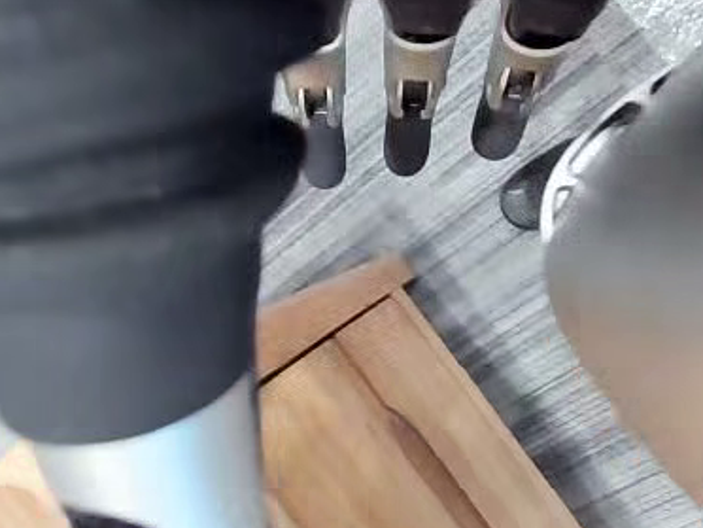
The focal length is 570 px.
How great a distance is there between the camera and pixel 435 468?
393 mm

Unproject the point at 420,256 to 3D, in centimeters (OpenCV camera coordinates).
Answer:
(7.9, -0.8, 65.1)

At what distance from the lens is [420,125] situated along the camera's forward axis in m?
0.163

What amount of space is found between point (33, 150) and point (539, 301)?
61.0cm

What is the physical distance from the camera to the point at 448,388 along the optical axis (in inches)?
19.55

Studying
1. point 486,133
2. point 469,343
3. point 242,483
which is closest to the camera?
point 242,483

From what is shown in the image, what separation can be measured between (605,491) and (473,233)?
311 millimetres

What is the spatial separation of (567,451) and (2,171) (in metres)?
0.668

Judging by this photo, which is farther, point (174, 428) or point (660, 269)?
point (660, 269)

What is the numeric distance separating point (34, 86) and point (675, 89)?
0.095 metres

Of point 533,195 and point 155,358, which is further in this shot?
point 533,195

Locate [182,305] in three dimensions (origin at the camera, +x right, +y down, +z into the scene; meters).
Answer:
(-0.016, 0.004, 0.057)

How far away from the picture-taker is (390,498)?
13.16 inches

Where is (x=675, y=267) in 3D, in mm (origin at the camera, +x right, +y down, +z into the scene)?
(51, 1, 88)

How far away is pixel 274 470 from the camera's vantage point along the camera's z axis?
281 millimetres

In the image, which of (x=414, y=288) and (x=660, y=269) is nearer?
(x=660, y=269)

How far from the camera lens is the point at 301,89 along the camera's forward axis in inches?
4.92

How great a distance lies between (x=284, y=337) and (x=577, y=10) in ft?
0.999

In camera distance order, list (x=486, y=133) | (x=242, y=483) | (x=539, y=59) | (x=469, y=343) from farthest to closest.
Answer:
(x=469, y=343), (x=486, y=133), (x=539, y=59), (x=242, y=483)

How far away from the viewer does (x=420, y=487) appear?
0.366 metres

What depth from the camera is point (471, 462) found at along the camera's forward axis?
43.9 centimetres

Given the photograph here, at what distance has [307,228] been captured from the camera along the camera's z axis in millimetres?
700

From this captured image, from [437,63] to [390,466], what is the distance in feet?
0.907
